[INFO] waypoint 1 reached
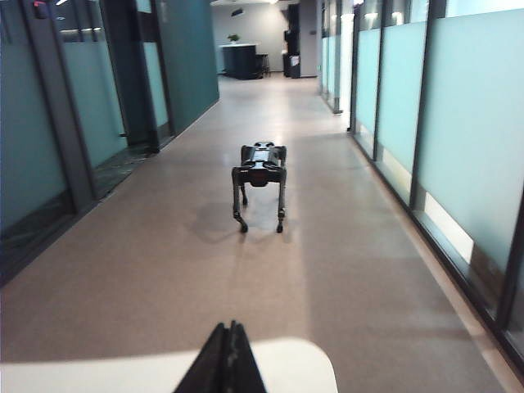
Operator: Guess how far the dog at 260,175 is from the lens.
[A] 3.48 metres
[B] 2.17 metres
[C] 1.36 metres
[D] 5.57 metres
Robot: [B] 2.17 metres
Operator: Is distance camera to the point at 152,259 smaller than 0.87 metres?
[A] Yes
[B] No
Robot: [B] No
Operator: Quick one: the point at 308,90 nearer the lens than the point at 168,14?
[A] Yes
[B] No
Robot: [B] No
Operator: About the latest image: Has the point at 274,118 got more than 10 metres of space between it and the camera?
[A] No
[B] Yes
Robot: [A] No
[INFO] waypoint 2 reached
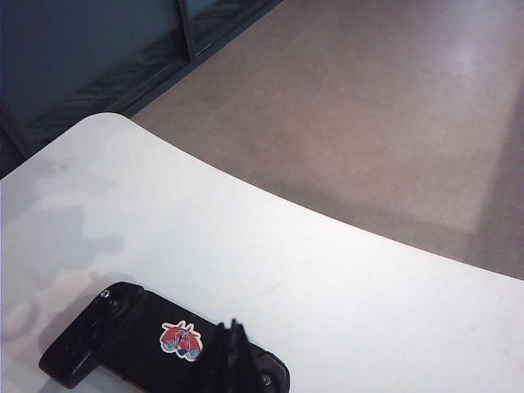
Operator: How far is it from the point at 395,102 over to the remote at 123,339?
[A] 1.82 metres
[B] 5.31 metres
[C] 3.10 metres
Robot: [A] 1.82 metres
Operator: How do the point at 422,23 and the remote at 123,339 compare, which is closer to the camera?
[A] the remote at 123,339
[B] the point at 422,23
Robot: [A] the remote at 123,339
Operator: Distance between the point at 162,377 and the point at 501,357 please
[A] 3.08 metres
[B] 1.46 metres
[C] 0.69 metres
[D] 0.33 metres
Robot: [D] 0.33 metres
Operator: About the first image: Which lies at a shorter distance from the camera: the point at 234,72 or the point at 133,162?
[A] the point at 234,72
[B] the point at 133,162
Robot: [B] the point at 133,162
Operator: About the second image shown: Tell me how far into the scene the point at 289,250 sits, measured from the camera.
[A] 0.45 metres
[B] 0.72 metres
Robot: [A] 0.45 metres
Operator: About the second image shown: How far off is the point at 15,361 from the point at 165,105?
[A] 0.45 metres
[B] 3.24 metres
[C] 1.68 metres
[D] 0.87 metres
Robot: [C] 1.68 metres
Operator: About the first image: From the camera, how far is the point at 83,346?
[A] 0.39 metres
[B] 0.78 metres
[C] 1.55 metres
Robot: [C] 1.55 metres
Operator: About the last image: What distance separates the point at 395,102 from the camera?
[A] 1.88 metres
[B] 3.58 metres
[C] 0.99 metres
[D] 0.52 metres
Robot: [A] 1.88 metres
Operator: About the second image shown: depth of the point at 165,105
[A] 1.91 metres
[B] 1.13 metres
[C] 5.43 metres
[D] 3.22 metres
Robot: [A] 1.91 metres
